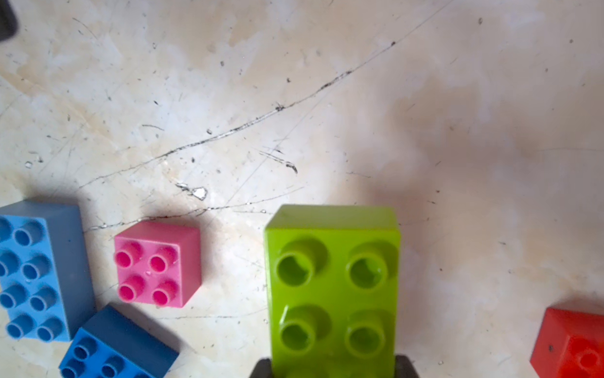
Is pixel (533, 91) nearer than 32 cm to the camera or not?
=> Yes.
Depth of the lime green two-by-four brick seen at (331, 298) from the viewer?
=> About 7.7 cm.
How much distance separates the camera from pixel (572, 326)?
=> About 13.8 cm.
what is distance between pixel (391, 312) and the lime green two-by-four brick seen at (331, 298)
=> About 1.4 cm.
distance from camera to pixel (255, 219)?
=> About 16.5 cm.
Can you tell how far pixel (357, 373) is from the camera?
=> About 7.9 cm.
